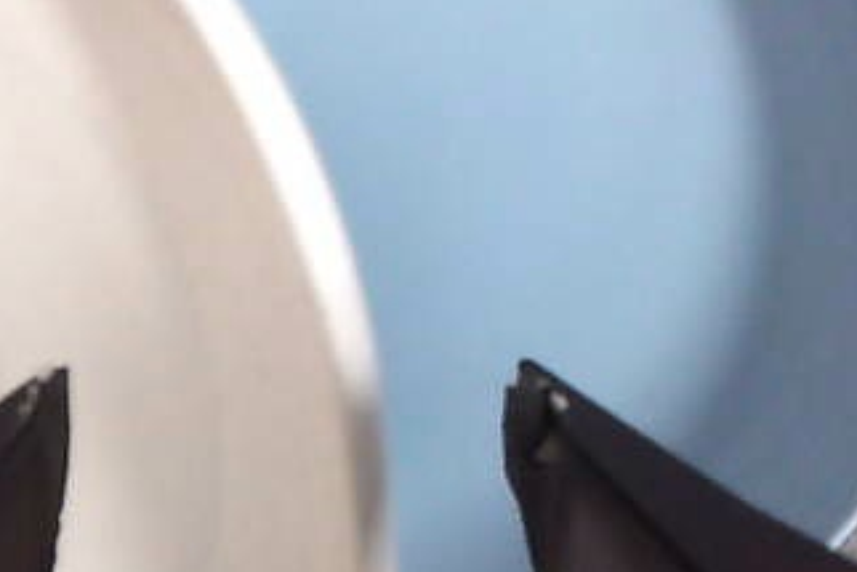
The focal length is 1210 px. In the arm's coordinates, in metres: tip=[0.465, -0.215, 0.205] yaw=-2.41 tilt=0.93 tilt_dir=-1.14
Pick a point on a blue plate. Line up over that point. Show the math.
Blue plate: at (600, 14)
Spot straight below the gripper: (181, 541)
Offset right in the picture ≈ 0.086 m
Offset up in the picture ≈ 0.111 m
Picture right, in the arm's axes = (cos(yaw), sin(yaw)) = (cos(-2.41), sin(-2.41)) = (-0.744, -0.668)
Picture up, in the arm's axes = (-sin(yaw), cos(yaw)) = (0.668, -0.744)
Move = offset right × picture right + offset up × picture up = 0.086 × (-0.744, -0.668) + 0.111 × (0.668, -0.744) = (0.010, -0.140) m
New position = tip + move = (0.465, -0.215) + (0.010, -0.140) = (0.475, -0.355) m
Length of the move = √(0.010² + (-0.140)²) = 0.140 m
Lined up before the move (within 0.02 m)? 0.140 ≥ 0.02, so no
